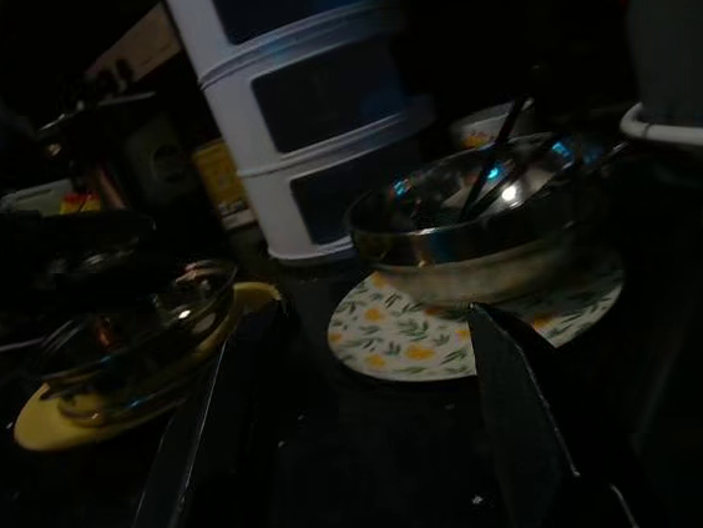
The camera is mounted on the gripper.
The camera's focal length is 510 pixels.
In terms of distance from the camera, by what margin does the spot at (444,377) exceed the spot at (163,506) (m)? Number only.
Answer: 0.195
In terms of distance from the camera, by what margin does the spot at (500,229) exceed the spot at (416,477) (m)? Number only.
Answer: 0.038
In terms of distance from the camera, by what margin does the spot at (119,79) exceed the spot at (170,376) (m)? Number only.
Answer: 0.610
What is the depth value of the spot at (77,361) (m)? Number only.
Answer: 0.337
